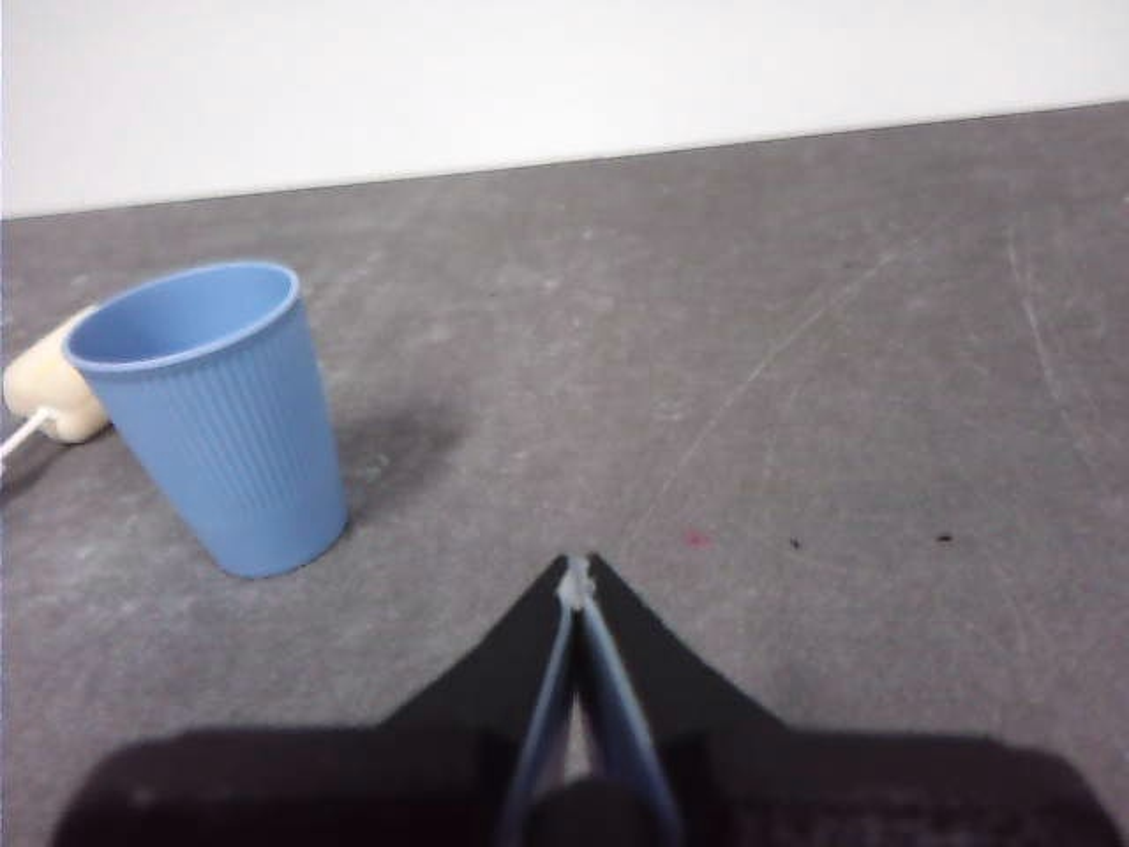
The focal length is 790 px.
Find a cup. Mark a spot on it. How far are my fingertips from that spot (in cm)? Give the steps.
Where the fingertips would meet: pixel (577, 574), depth ≈ 13.4 cm
Cup: pixel (219, 415), depth ≈ 26.6 cm
Forward = object depth - fingertip depth = 26.6 - 13.4 = 13.2 cm
Right of the fingertips ≈ -11.9 cm
Down from the fingertips ≈ -2.8 cm
Total distance = sqrt(forward^2 + right^2 + down^2) = sqrt(13.2^2 + (-11.9)^2 + (-2.8)^2) = 18.0 cm
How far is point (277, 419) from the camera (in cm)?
28.7
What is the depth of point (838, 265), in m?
0.48
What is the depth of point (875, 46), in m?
0.66
